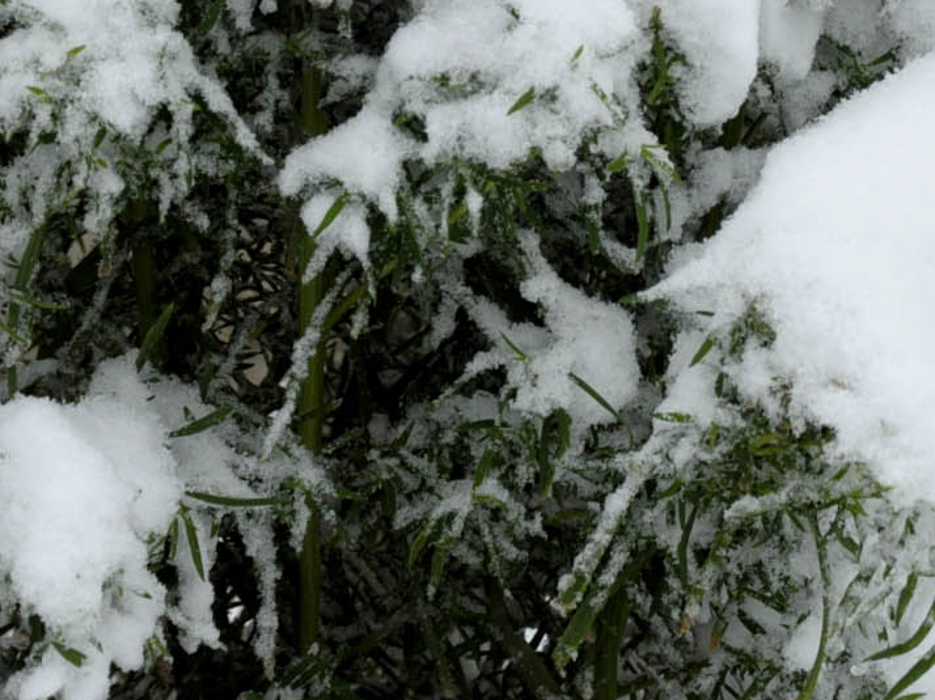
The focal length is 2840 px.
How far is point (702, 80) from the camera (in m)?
1.242
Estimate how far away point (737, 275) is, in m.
1.184
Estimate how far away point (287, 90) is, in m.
1.306
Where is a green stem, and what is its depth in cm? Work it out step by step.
Location: (313, 370)
Edges: (308, 62), (308, 650)
Size in pixels = 650 − 62 = 588 px
Physical size ≈ 27.5 cm
Distance = focal length × physical size / size in pixels = 2840 × 27.5 / 588 = 132.8 cm
